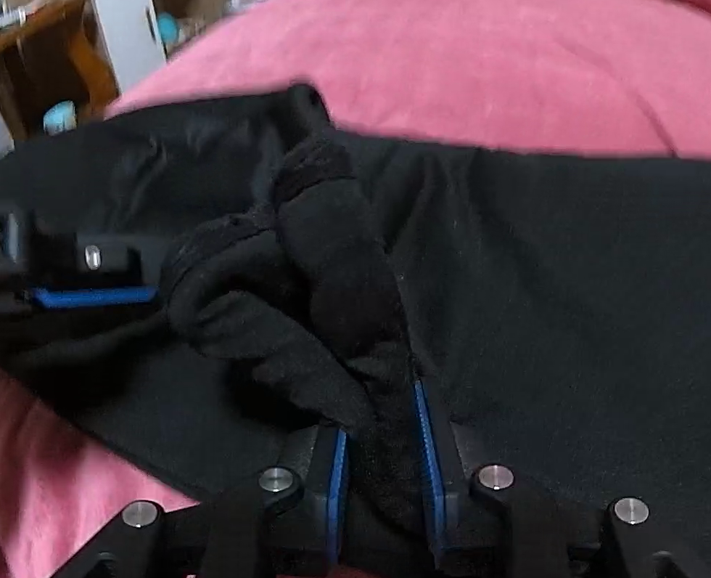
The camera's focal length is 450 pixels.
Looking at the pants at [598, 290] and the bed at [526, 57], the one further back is the bed.
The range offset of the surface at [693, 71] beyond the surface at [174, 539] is 31.3 cm.
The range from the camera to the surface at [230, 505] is 6.9 cm.
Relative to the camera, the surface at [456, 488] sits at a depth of 7.4 cm.
